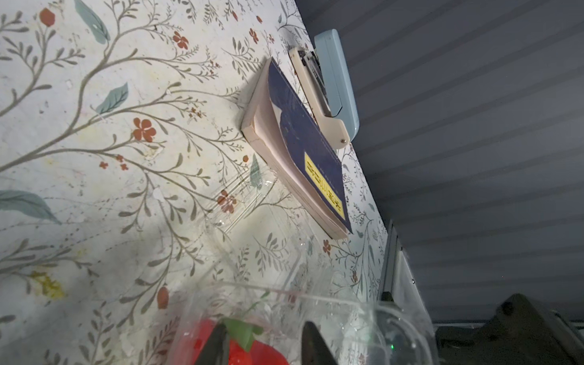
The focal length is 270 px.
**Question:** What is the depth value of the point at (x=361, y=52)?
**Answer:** 541 mm

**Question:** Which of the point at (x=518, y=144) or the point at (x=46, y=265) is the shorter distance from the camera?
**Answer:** the point at (x=46, y=265)

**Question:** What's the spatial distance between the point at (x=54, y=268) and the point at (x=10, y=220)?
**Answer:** 24 mm

